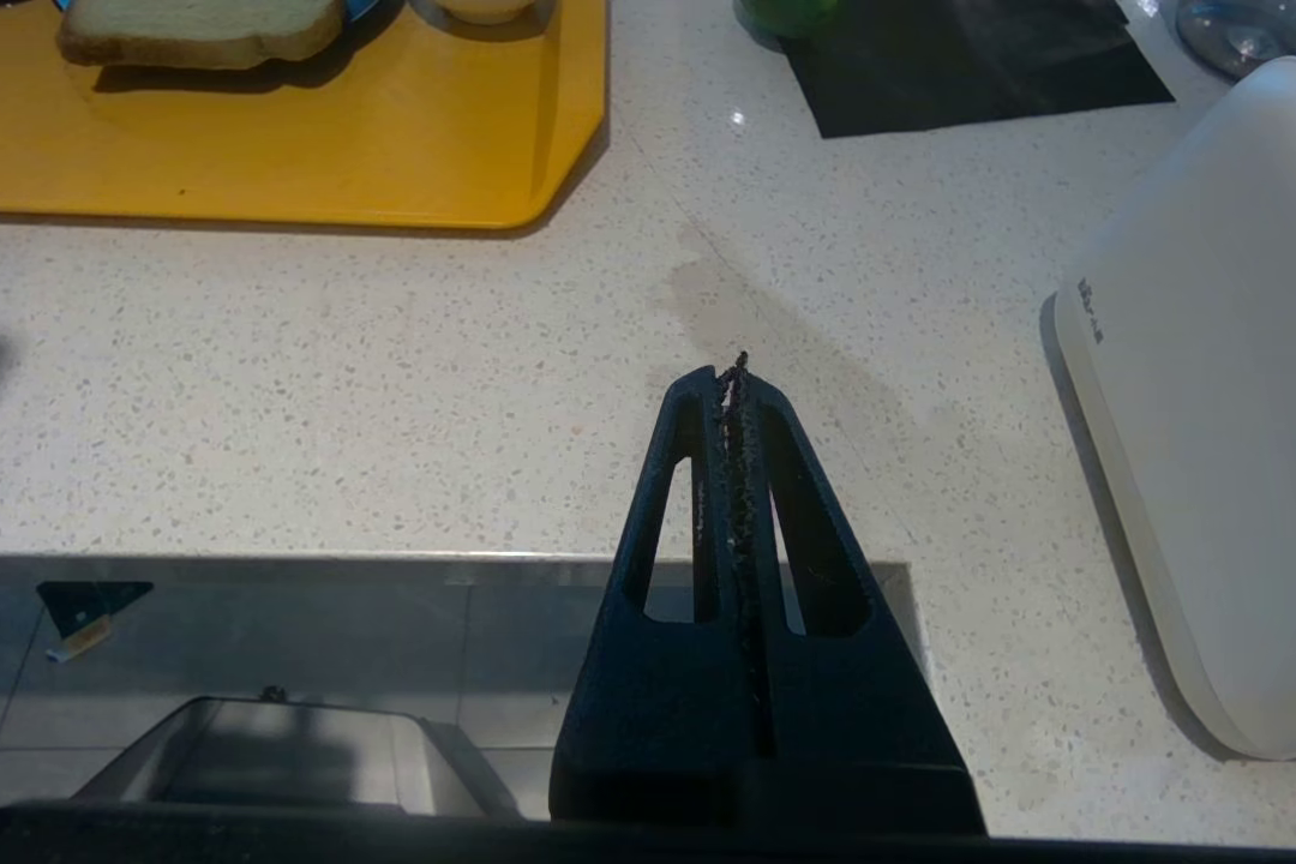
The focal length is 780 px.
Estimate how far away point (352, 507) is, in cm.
33.3
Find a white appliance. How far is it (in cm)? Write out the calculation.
Position in the image: (1234, 301)
Edge pixels: (1233, 90), (1233, 746)
Apparent span = 746 − 90 = 656 px
Actual span ≈ 24.2 cm
Distance from the camera = focal length × actual span / apparent span = 780 × 24.2 / 656 = 28.8 cm
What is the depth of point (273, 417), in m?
0.349
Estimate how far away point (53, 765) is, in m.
1.036
